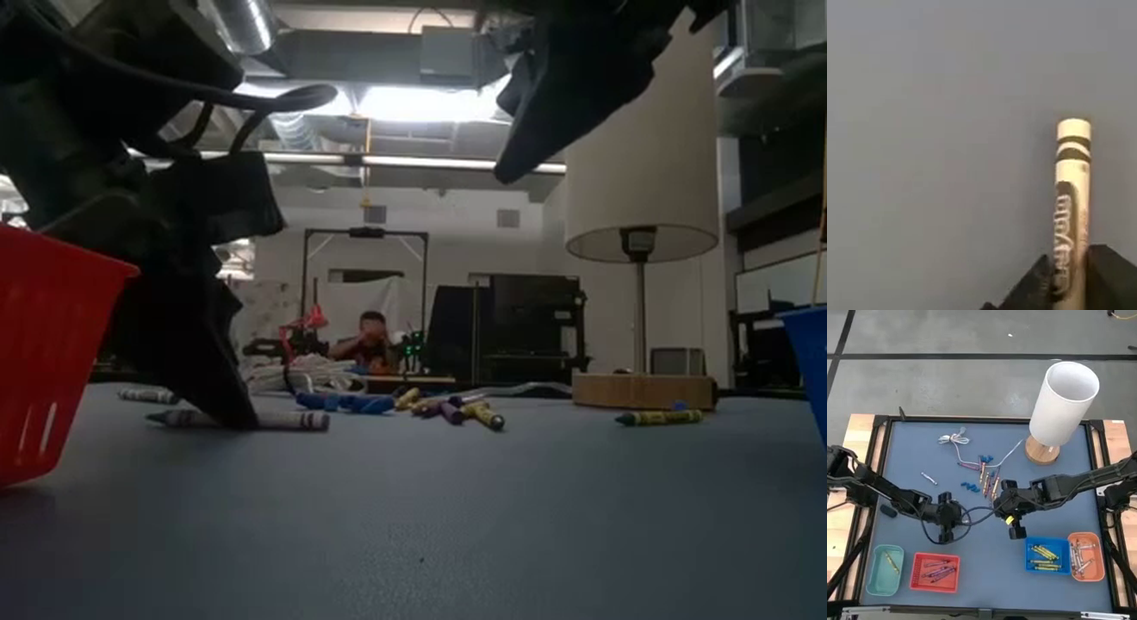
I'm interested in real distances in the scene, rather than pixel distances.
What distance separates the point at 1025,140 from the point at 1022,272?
3.3 cm

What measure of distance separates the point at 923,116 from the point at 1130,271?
2.44 inches

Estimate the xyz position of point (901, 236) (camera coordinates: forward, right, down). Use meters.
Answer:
(0.102, -0.018, 0.019)

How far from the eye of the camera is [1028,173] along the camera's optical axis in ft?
0.351

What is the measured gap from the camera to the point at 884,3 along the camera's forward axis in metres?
0.125

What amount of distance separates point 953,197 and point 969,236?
0.010 meters

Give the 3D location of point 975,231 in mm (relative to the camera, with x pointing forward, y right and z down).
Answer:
(102, -1, 18)

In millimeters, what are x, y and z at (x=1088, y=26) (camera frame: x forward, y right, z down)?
(122, 30, -35)

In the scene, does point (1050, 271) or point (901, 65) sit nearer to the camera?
point (1050, 271)

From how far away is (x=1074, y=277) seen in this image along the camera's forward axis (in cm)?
8.9

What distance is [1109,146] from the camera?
109mm

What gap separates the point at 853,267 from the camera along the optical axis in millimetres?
100

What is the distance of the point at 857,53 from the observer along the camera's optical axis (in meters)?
0.120

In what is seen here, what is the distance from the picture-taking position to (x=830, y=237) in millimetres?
103

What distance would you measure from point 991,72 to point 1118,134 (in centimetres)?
3.7

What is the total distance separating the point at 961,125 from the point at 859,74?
0.030 meters

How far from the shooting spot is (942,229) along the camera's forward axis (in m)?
0.103

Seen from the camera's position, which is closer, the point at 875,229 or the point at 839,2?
the point at 875,229

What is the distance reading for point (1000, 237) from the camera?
0.333 ft

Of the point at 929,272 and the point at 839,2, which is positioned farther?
the point at 839,2
